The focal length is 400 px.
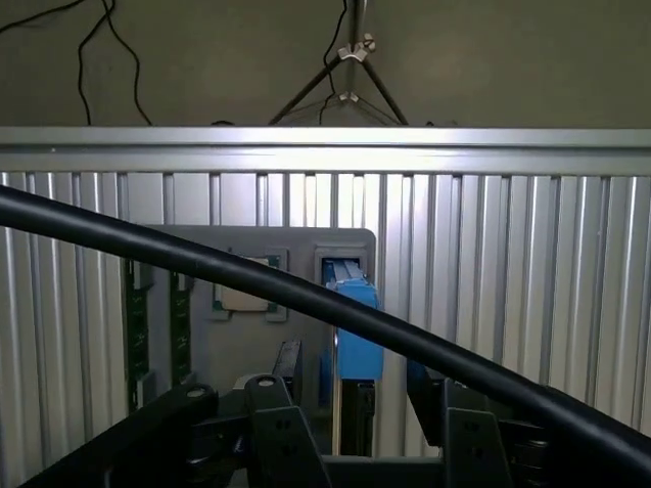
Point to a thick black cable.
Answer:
(203,262)

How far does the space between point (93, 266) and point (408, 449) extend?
314 mm

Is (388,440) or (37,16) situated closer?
(388,440)

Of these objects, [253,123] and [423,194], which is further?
[253,123]

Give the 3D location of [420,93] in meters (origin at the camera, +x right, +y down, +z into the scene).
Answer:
(0.287, -0.455, 1.217)

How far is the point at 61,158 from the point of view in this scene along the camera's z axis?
1.099 feet

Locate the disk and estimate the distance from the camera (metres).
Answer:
(358,356), 0.175 metres

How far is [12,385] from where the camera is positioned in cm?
34.9

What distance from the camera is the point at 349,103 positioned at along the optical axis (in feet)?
3.650

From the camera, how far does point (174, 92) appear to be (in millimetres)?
1201

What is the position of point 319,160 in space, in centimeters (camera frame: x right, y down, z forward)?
(-0.5, -6.9, 33.1)

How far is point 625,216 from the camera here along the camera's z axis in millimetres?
330

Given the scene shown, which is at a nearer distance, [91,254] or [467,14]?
[91,254]

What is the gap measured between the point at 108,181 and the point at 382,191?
0.750 ft

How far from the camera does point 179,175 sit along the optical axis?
1.094 feet

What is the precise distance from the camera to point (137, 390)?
32.0cm

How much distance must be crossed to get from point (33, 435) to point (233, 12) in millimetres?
1209

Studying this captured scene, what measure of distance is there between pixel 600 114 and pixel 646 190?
111.1cm

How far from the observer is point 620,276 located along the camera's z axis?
0.332 meters
